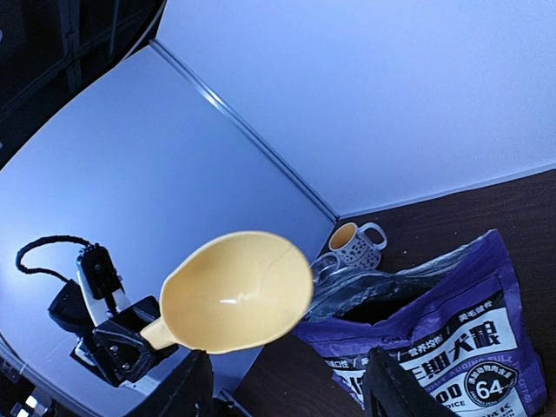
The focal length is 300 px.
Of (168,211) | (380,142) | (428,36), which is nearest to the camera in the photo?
(428,36)

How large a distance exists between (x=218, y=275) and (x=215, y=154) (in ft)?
2.671

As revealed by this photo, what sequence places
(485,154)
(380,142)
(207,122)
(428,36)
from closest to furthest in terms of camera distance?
(428,36), (485,154), (380,142), (207,122)

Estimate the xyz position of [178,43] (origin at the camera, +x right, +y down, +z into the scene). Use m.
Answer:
(-0.352, -0.554, 0.852)

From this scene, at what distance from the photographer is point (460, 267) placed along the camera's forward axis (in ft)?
0.644

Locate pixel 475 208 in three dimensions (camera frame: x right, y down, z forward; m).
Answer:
(0.447, 0.005, 0.582)

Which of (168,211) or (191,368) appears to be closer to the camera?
(191,368)

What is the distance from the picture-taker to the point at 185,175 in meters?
0.857

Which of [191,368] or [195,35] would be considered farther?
[195,35]

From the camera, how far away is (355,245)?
687mm

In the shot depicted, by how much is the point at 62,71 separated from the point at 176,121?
2.697 m

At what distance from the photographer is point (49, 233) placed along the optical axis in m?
0.614

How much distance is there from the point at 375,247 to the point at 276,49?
1.885 feet

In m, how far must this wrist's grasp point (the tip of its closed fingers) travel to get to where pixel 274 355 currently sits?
0.755

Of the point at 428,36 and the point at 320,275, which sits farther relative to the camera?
the point at 320,275

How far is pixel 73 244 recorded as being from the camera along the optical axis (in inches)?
25.51

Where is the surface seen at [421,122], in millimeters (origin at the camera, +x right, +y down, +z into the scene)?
(330, -198, 627)

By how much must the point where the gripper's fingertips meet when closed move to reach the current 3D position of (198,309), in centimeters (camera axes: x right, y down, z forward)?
(-5.2, 0.8, 7.4)

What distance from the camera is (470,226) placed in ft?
1.847

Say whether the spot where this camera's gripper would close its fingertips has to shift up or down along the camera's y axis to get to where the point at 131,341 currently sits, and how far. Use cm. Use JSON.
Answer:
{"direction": "down", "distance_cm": 6.0}

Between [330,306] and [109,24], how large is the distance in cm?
324.9

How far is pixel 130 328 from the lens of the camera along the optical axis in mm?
256

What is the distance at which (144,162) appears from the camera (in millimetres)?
794

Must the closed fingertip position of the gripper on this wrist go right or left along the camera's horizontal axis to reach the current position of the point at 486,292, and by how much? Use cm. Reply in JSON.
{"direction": "right", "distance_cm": 17.3}

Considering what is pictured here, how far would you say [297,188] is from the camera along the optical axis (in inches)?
42.00

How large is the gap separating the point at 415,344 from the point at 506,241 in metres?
0.399

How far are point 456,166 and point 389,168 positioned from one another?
0.648 ft
